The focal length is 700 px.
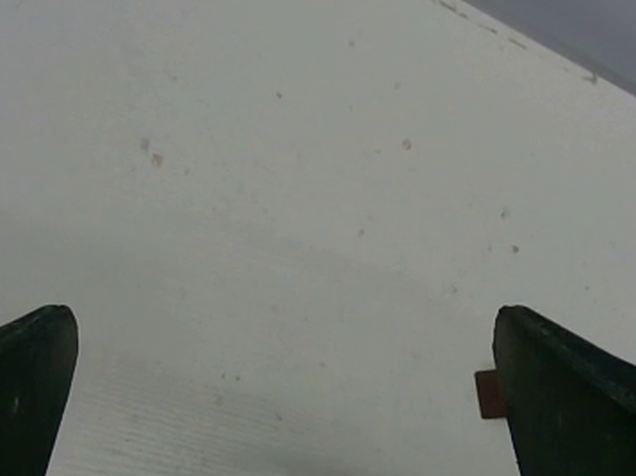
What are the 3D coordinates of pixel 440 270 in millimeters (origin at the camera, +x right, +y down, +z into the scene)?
(81, 21, 460)

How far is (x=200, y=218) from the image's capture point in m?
0.390

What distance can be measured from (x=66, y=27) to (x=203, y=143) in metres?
0.100

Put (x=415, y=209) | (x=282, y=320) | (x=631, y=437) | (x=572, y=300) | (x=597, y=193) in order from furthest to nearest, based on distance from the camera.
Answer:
(x=597, y=193) > (x=572, y=300) > (x=415, y=209) > (x=282, y=320) > (x=631, y=437)

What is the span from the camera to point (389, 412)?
0.403m

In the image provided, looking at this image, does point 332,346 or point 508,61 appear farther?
point 508,61

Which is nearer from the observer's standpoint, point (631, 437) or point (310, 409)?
point (631, 437)

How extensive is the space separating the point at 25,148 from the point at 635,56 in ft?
1.759

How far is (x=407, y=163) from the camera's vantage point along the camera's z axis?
0.478 meters

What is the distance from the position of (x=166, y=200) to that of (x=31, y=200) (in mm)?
70

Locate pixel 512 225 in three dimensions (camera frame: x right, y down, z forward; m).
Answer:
(0.141, -0.009, 0.506)

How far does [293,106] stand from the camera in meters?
0.450

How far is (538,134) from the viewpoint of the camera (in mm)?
556

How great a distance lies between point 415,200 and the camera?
1.544 feet

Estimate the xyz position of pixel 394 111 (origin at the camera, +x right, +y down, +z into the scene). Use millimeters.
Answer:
(54, -89, 490)

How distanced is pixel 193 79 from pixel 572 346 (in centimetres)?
34.6

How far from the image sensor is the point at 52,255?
1.128ft

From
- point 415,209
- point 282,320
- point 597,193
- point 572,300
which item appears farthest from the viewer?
point 597,193

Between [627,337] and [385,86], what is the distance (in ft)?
0.861

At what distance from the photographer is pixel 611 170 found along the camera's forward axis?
585 millimetres

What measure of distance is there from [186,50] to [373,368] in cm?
22.3

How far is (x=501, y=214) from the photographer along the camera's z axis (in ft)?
1.656

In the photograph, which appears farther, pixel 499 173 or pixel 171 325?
pixel 499 173
